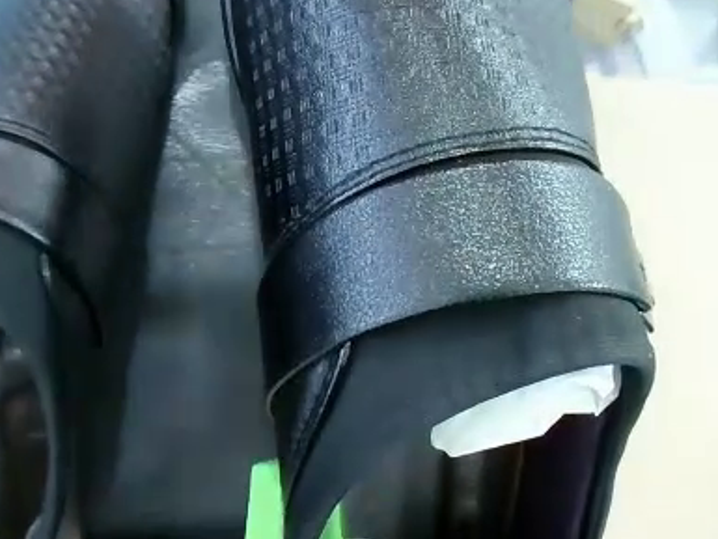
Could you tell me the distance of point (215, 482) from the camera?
0.235m

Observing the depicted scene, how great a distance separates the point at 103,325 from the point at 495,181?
0.110 meters

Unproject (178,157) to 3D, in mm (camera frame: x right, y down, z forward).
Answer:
(-62, -39, 226)

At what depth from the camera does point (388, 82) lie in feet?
0.356

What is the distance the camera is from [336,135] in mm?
110

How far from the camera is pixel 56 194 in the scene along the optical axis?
0.480ft

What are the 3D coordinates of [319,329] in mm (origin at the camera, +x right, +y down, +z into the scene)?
(-6, 9, 104)

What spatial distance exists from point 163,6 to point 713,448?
0.349m

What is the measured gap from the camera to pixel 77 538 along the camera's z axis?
16.8 cm

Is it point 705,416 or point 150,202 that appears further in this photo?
point 705,416

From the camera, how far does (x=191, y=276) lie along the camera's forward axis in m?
0.230

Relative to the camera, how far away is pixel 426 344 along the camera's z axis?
3.86 inches

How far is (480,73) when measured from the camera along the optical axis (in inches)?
4.26

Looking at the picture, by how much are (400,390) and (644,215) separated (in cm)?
30.7

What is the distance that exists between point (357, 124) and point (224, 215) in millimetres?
130

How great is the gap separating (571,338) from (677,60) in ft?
5.343

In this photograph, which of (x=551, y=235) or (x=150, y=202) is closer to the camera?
(x=551, y=235)

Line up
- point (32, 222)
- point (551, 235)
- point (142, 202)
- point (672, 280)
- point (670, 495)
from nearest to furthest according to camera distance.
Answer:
point (551, 235), point (32, 222), point (142, 202), point (670, 495), point (672, 280)

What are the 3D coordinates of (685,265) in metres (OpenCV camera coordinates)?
(0.186, -0.005, 0.357)

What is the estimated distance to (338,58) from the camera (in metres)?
0.113

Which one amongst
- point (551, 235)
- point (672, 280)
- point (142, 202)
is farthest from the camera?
point (672, 280)

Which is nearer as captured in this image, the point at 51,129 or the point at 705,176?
the point at 51,129
